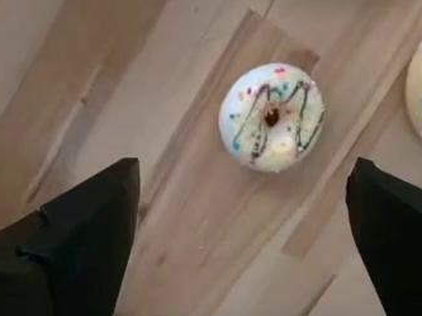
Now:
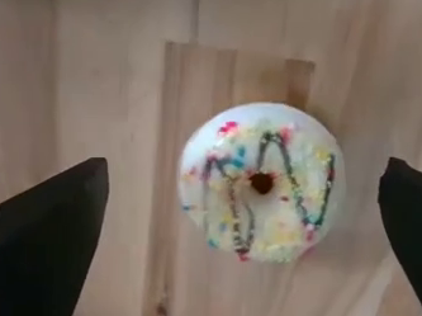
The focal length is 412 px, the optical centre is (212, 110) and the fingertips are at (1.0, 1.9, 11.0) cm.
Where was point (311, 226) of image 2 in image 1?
[300, 148]
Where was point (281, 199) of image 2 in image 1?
[287, 128]
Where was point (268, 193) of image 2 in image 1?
[275, 125]
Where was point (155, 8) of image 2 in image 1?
out of view
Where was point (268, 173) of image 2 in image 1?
[288, 108]
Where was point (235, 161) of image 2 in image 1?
[279, 91]
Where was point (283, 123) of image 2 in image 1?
[308, 80]
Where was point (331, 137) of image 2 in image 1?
[322, 99]
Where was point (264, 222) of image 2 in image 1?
[272, 141]
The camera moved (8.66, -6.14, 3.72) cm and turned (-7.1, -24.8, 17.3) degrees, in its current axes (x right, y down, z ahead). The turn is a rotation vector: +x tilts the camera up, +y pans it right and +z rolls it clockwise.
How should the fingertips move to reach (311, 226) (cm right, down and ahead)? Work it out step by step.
Same point in image 1: (300, 148)
Lens distortion: small
Corrected for the turn = (300, 148) rotated by (7.1, 24.8, -17.3) degrees = (519, 34)
Disparity in x = 519 − 311 = 208 px
Pixels from centre = 519 − 212 = 307 px
Depth = (focal length × move right − pixels from centre × move ahead) ÷ disparity = (412 × 8.66 − 307 × 3.72) ÷ 208 = (3567.92 − 1142.04) ÷ 208 = 2425.88 ÷ 208 = 11.7 cm
Right of the camera = (x − centre x) × depth ÷ focal length = (311 − 212) × 11.7 ÷ 412 = 2.8 cm
Down from the camera = (y − centre y) × depth ÷ focal length = (226 − 110) × 11.7 ÷ 412 = 3.3 cm
From the fingertips = (right, down, depth) − fingertips = (2.8, 3.3, 11.7) − (1.0, 1.9, 11.0) = (1.8, 1.4, 0.7) cm
Between the fingers? maybe
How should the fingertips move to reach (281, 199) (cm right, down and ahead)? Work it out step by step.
Same point in image 1: (287, 128)
Lens distortion: small
Corrected for the turn = (287, 128) rotated by (7.1, 24.8, -17.3) degrees = (494, 16)
Disparity in x = 494 − 281 = 213 px
Pixels from centre = 494 − 212 = 282 px
Depth = (focal length × move right − pixels from centre × move ahead) ÷ disparity = (412 × 8.66 − 282 × 3.72) ÷ 213 = (3567.92 − 1049.04) ÷ 213 = 2518.88 ÷ 213 = 11.8 cm
Right of the camera = (x − centre x) × depth ÷ focal length = (281 − 212) × 11.8 ÷ 412 = 2.0 cm
Down from the camera = (y − centre y) × depth ÷ focal length = (199 − 110) × 11.8 ÷ 412 = 2.5 cm
From the fingertips = (right, down, depth) − fingertips = (2.0, 2.5, 11.8) − (1.0, 1.9, 11.0) = (1.0, 0.6, 0.8) cm
Between the fingers? maybe
